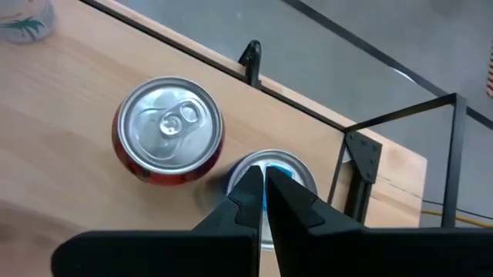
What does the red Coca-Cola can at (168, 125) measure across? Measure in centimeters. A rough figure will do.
6 cm

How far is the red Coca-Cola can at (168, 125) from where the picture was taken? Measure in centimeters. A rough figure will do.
13 cm

